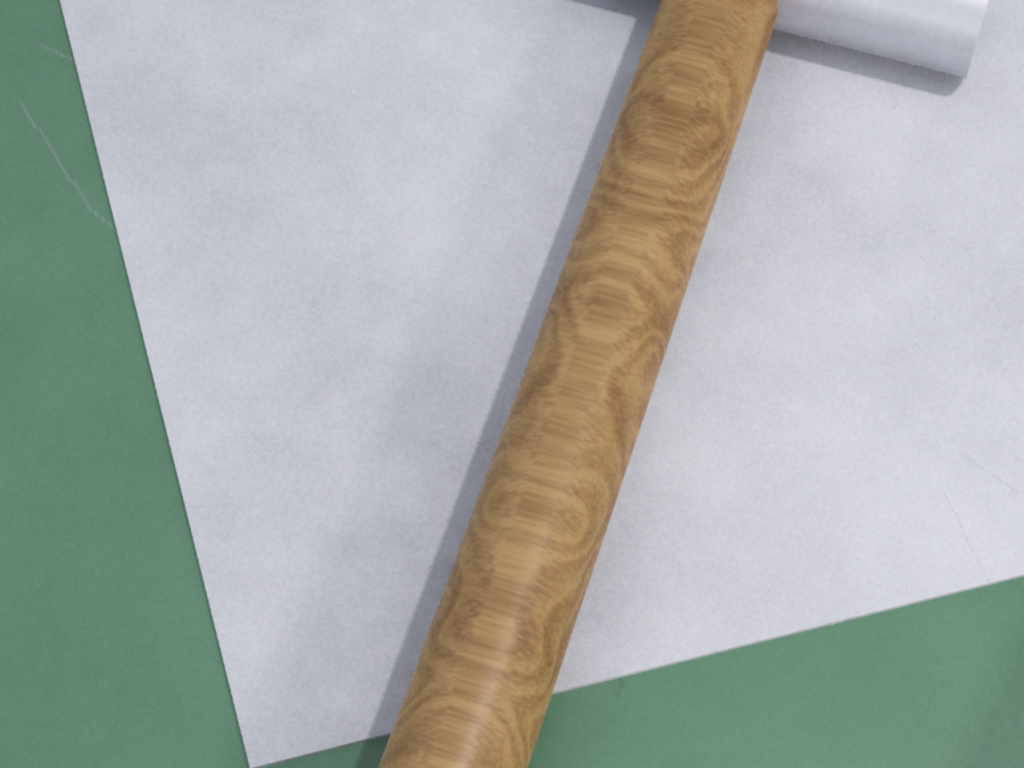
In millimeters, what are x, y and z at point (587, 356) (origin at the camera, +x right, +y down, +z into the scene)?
(14, -5, 460)

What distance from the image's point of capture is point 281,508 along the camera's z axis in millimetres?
469

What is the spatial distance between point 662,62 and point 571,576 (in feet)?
0.395

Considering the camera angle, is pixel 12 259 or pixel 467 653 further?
pixel 12 259

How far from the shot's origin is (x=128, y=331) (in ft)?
1.611

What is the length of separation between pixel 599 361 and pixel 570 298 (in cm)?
1.7

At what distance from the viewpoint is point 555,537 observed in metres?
0.440

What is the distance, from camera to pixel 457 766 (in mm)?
414

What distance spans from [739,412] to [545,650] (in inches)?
3.07

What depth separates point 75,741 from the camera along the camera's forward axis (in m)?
0.443

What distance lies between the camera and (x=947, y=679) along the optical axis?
45.5cm

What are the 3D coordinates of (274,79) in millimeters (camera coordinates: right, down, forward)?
(-52, -66, 526)

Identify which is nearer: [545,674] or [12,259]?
[545,674]

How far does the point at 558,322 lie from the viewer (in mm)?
467

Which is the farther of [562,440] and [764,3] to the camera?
[764,3]

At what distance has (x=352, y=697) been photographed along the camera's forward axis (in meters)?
0.448

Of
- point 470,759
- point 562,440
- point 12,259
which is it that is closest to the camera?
point 470,759

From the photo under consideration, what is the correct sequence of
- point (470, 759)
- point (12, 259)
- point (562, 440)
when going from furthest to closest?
point (12, 259) > point (562, 440) > point (470, 759)

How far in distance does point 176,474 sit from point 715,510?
0.105 meters

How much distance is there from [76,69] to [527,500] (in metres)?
0.157

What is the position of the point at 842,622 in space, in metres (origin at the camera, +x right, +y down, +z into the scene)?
(0.063, 0.045, 0.461)

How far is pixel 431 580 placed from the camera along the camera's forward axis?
1.515ft

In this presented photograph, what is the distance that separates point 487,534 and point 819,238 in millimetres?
112
